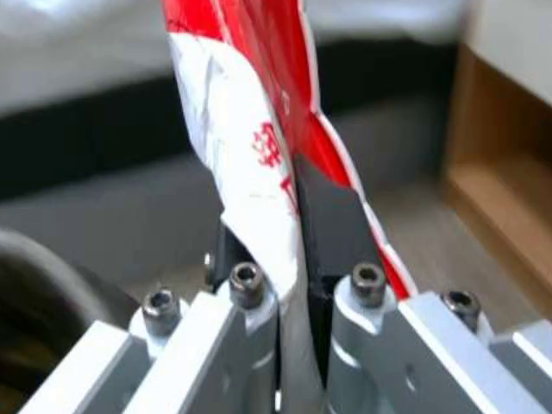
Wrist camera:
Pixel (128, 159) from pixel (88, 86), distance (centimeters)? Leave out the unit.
13.0

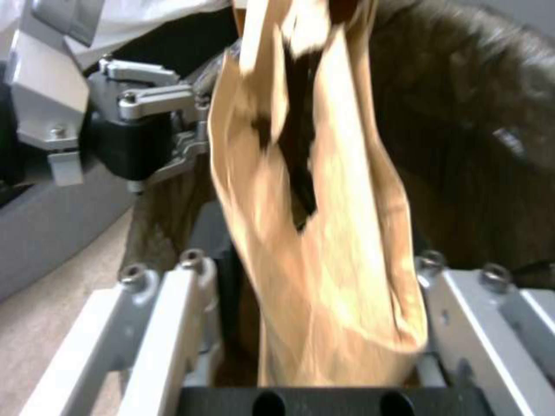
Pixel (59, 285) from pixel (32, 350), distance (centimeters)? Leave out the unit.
13.9

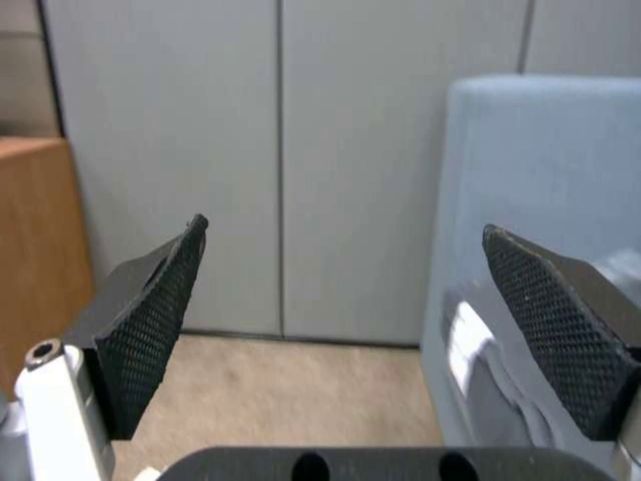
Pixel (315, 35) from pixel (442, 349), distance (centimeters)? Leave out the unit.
58.4

